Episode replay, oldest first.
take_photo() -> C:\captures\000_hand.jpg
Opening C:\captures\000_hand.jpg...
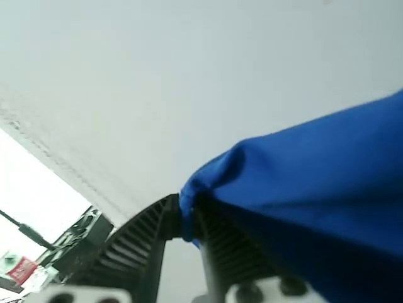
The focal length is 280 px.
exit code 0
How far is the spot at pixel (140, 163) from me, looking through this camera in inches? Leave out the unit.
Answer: 26.8
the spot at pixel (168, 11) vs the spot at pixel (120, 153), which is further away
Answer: spot at pixel (120, 153)
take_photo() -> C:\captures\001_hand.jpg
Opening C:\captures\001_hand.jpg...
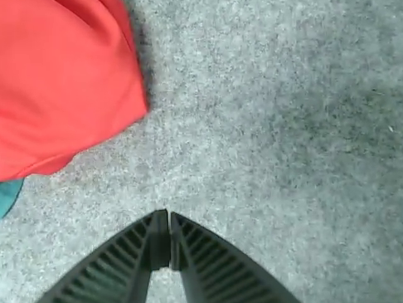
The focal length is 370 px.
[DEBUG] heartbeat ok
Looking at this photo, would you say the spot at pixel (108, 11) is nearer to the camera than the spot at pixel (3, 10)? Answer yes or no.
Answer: No
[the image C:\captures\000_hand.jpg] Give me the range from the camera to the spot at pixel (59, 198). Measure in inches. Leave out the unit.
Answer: 47.5
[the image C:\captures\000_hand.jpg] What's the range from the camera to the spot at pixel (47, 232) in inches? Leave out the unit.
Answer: 49.3
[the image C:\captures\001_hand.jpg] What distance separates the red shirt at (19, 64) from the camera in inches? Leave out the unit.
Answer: 7.3
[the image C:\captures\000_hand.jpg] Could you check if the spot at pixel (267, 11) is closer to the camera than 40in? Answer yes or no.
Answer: Yes
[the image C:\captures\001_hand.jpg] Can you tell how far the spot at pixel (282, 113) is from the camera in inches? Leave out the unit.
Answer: 8.9
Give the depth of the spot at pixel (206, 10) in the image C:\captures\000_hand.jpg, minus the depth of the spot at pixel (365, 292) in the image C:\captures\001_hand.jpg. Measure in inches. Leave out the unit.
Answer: 11.4
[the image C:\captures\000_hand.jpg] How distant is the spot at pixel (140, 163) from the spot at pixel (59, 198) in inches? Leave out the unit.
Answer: 28.1
